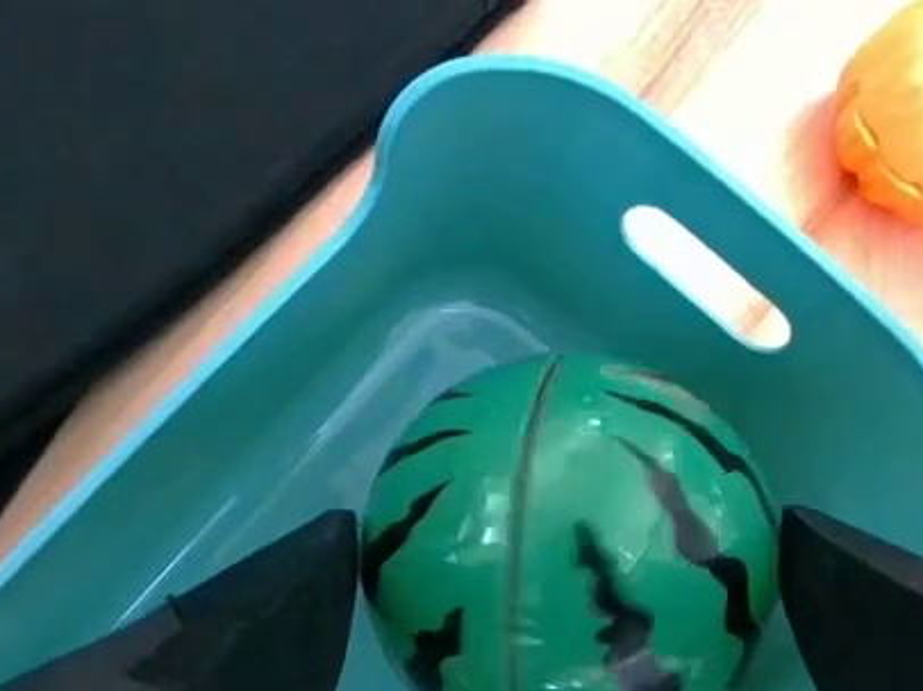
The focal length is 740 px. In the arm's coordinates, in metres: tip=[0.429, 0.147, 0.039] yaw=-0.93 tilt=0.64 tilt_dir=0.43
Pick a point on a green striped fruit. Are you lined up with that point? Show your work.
Green striped fruit: at (567, 553)
Where the gripper would land if lowered vertically: (564, 539)
Error right in the picture ≈ -0.005 m
Error up in the picture ≈ -0.004 m
Picture right, in the arm's axes = (cos(yaw), sin(yaw)) = (cos(-0.93), sin(-0.93)) = (0.598, -0.802)
Picture up, in the arm's axes = (-sin(yaw), cos(yaw)) = (0.802, 0.598)
Move = error right × picture right + error up × picture up = -0.005 × (0.598, -0.802) + (-0.004) × (0.802, 0.598) = (-0.006, 0.002) m
Target = tip + move = (0.429, 0.147) + (-0.006, 0.002) = (0.423, 0.149) m
Distance to move = √((-0.006)² + 0.002²) = 0.006 m
Lined up (within 0.02 m)? 0.006 < 0.02, so yes
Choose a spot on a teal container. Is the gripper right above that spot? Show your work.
Teal container: at (833, 376)
Where the gripper would land if lowered vertically: (564, 539)
Error right in the picture ≈ 0.045 m
Error up in the picture ≈ 0.027 m
Picture right, in the arm's axes = (cos(yaw), sin(yaw)) = (cos(-0.93), sin(-0.93)) = (0.598, -0.802)
Picture up, in the arm's axes = (-sin(yaw), cos(yaw)) = (0.802, 0.598)
Move = error right × picture right + error up × picture up = 0.045 × (0.598, -0.802) + 0.027 × (0.802, 0.598) = (0.049, -0.020) m
Target = tip + move = (0.429, 0.147) + (0.049, -0.020) = (0.478, 0.127) m
Distance to move = √(0.049² + (-0.020)²) = 0.053 m
Lined up (within 0.02 m)? 0.053 ≥ 0.02, so no
